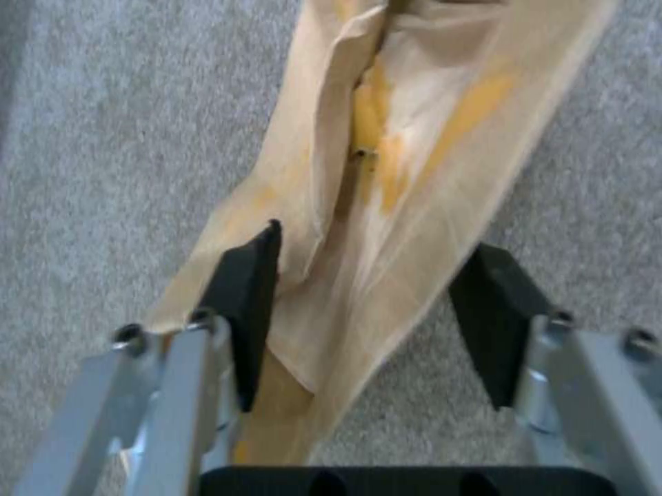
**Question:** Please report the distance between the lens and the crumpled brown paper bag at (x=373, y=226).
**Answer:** 13.6 centimeters from the camera.

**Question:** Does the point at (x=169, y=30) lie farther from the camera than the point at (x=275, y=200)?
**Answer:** yes

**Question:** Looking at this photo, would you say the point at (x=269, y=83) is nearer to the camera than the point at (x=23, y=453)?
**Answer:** yes

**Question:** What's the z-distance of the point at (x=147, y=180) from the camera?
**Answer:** I'd estimate 21.4 centimeters.

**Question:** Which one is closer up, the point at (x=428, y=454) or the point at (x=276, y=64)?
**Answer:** The point at (x=428, y=454) sits closer.

